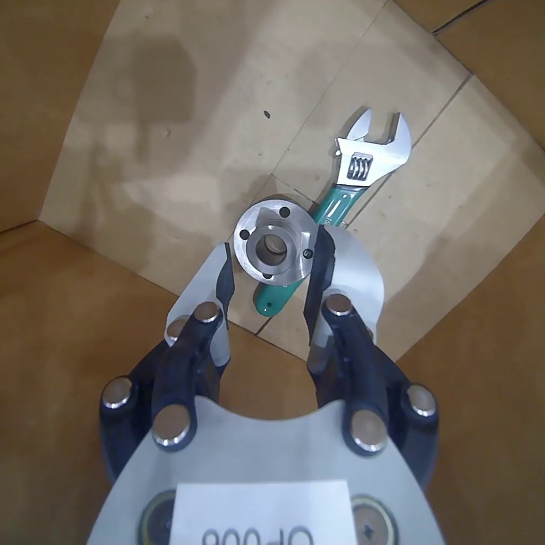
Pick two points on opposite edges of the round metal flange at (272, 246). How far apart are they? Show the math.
Actual span ≈ 5.5 cm
Edges: (267, 284), (280, 199)
Span in pixels = √((280 - 267)² + (284 - 199)²) = 86 px
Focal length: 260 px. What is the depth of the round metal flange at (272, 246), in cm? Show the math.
Depth = focal length × actual span / span in pixels = 260 × 5.5 / 86 = 16.6 cm
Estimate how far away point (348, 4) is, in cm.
12.8
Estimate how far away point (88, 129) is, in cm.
15.2
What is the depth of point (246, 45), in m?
0.137
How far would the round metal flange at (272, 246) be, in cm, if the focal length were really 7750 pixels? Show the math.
Depth = focal length × actual span / span in pixels = 7750 × 5.5 / 86 = 495.6 cm
